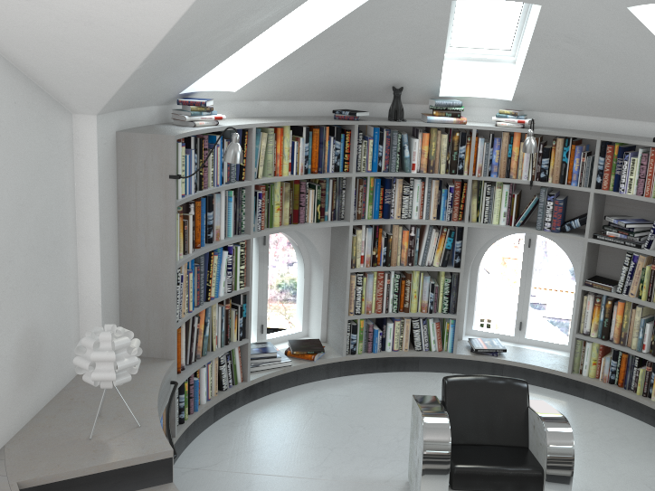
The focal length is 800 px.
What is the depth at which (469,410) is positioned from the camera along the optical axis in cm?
469

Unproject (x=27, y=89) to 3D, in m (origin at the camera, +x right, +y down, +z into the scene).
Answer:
(-1.40, -0.73, 3.83)

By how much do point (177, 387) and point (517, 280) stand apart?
27011mm

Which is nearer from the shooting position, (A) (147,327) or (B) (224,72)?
(A) (147,327)

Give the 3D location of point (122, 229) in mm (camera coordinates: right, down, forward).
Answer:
(-1200, -96, 4768)

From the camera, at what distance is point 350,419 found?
5759mm

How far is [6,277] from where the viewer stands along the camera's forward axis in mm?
3763

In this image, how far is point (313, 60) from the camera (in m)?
5.50

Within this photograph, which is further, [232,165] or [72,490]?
[232,165]

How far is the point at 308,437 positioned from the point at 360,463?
47 centimetres

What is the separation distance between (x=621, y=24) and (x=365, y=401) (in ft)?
10.5

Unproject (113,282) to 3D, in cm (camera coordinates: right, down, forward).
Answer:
(-125, 22, 477)

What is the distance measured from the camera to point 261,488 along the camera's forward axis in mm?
4832

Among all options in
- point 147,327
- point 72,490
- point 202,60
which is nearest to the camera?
point 72,490

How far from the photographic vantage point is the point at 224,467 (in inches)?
199

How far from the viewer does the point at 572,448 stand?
13.9 ft

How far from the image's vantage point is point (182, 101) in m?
5.07

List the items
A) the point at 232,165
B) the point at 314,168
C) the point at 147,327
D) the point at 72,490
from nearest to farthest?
the point at 72,490 → the point at 147,327 → the point at 232,165 → the point at 314,168

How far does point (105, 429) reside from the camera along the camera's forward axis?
403 centimetres

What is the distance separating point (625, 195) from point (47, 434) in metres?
4.16

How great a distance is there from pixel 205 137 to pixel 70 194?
101cm

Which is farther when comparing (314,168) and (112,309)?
(314,168)

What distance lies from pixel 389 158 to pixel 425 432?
2552mm
